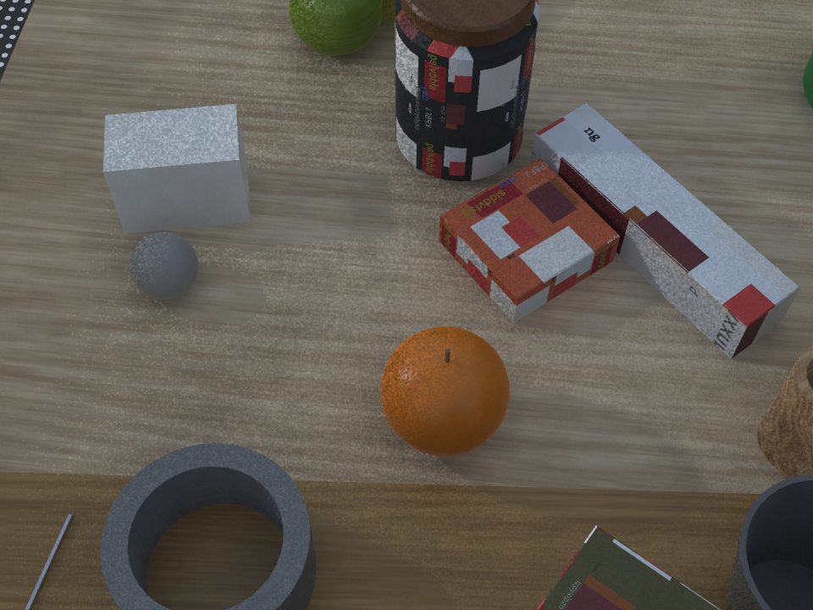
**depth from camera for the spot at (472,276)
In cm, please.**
68.0 cm

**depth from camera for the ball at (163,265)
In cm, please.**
64.1 cm

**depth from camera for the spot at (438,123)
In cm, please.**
67.5 cm

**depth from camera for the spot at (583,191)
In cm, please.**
68.7 cm

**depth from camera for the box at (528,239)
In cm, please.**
66.4 cm

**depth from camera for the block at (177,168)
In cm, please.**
65.3 cm

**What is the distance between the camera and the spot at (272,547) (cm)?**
58.4 cm

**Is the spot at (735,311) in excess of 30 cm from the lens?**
yep

